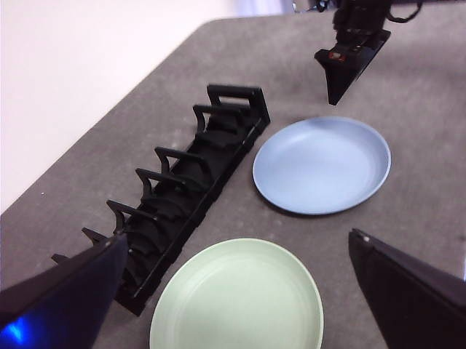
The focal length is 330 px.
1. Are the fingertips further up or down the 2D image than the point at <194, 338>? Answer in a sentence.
The fingertips are further up in the 2D image.
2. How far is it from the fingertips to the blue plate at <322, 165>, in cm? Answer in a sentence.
From the fingertips, the distance to the blue plate at <322, 165> comes to 40.5cm.
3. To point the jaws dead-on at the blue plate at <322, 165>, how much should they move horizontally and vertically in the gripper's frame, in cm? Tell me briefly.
The gripper should go 13.1cm right and 9.4cm down.
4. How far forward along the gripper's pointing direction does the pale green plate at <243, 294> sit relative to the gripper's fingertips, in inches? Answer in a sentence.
Depth-wise, along the approach, the pale green plate at <243, 294> lies in front of the fingers by 8.4in.
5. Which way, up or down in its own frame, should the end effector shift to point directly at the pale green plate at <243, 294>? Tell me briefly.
Shift down.
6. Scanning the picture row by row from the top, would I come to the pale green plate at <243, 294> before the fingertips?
No.
